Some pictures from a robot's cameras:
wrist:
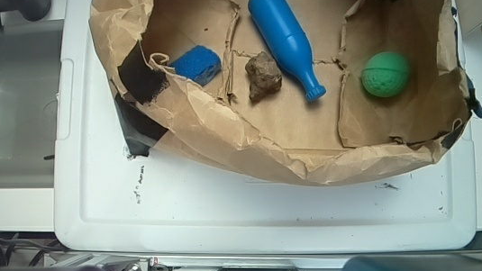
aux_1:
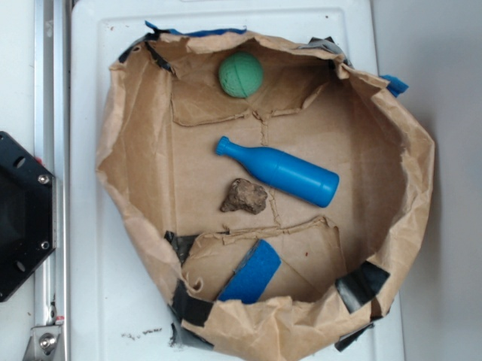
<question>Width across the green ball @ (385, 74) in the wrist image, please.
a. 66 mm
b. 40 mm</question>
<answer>b</answer>
